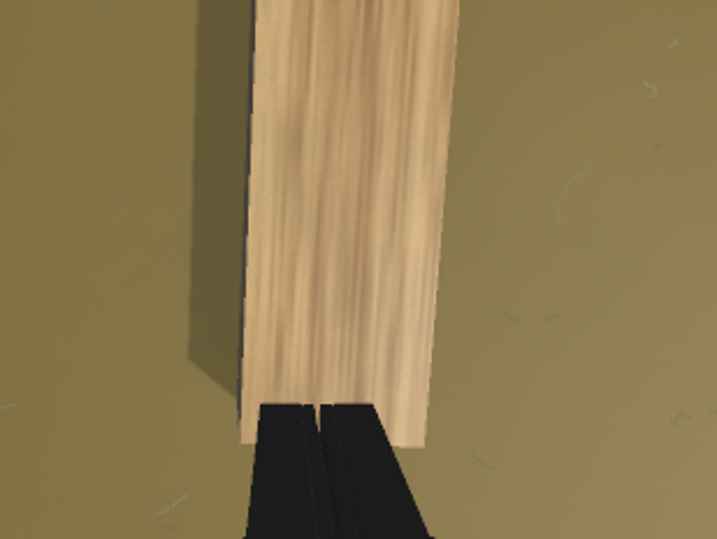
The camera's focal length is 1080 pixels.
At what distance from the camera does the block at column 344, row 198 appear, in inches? Roughly 9.3 in.
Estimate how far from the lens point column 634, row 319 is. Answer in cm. Roughly 28.2 cm.
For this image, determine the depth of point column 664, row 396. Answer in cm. Roughly 28.9 cm.
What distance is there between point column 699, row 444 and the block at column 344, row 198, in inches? Roughly 4.9 in.
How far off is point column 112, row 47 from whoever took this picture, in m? Roughly 0.245 m.
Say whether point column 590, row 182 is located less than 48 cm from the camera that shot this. Yes.
